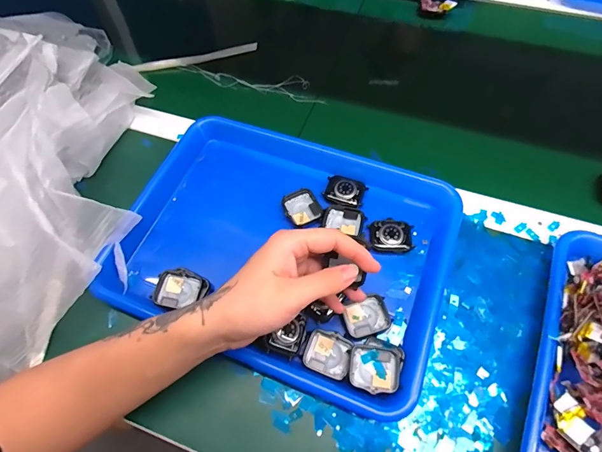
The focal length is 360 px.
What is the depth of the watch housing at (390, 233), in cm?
39.3
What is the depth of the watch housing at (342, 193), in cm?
41.8
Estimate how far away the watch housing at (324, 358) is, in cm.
33.7
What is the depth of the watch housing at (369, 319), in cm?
35.1
